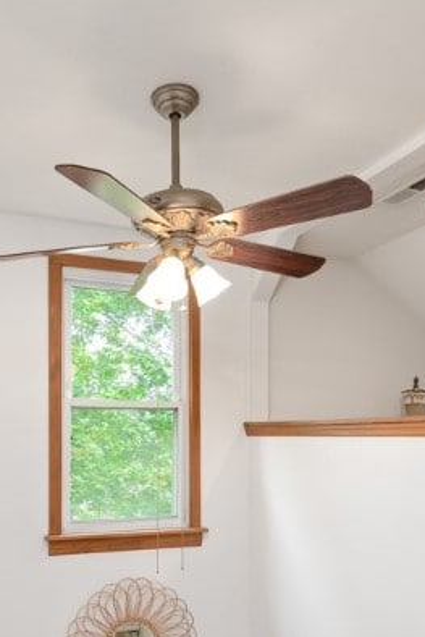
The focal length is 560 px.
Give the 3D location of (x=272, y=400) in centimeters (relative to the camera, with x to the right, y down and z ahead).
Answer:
(31, 45, 297)

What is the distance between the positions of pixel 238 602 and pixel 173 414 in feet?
3.26

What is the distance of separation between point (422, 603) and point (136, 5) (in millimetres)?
1820

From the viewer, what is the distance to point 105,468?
254 cm

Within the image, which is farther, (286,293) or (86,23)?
(286,293)

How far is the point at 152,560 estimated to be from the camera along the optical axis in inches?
97.5

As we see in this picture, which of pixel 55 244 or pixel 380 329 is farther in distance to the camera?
pixel 380 329

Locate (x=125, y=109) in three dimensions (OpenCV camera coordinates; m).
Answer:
(-0.28, -0.62, 1.86)

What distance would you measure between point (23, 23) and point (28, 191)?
0.93 meters

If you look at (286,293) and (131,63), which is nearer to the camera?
(131,63)

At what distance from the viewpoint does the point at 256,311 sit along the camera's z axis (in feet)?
9.70

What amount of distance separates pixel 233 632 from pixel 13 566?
1.15m

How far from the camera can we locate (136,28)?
60.2 inches

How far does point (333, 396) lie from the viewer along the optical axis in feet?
10.3

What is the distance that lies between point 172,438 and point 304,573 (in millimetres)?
885

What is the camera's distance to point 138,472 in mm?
2600

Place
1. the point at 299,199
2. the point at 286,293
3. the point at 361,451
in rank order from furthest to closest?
the point at 286,293 > the point at 361,451 > the point at 299,199

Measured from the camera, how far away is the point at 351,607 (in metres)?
1.97

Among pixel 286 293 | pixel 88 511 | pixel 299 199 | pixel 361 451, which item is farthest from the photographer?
pixel 286 293

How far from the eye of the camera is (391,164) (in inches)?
87.0

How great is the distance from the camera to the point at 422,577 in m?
1.69

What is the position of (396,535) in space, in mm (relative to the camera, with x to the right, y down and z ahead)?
(608, 726, 1819)

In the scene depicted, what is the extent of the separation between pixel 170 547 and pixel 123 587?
0.95ft
